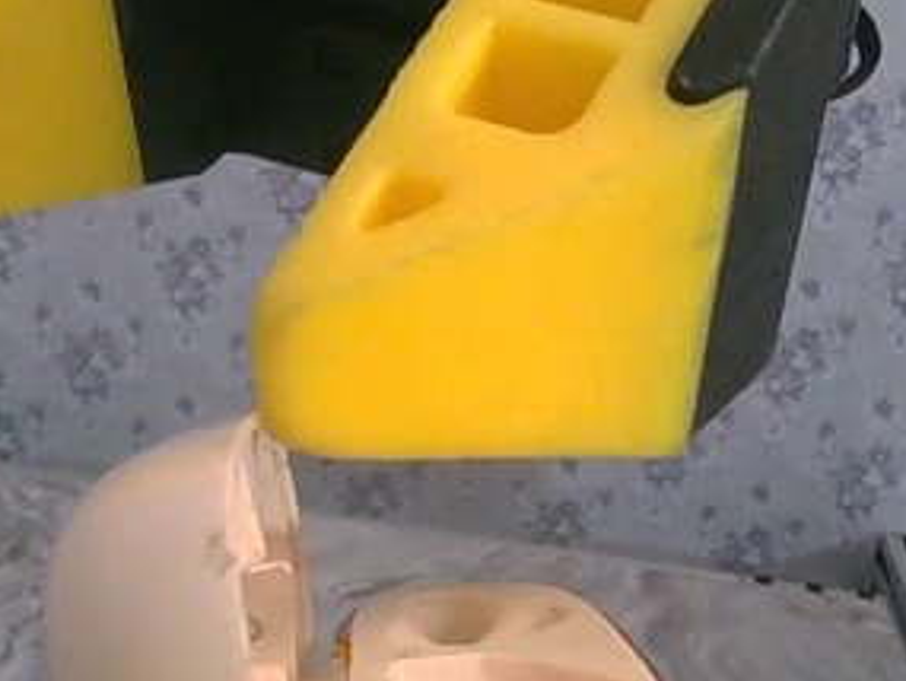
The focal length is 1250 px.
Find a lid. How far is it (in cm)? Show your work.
Position in the image: (179, 618)
Edge pixels: (48, 641), (310, 604)
Span in pixels = sqrt((310 - 48)^2 + (641 - 604)^2) = 265 px
Physical span ≈ 1.5 cm
Depth = focal length * physical span / span in pixels = 1250 * 1.5 / 265 = 7.1 cm
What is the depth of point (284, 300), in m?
0.075
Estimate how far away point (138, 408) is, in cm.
74.4
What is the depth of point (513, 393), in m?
0.081
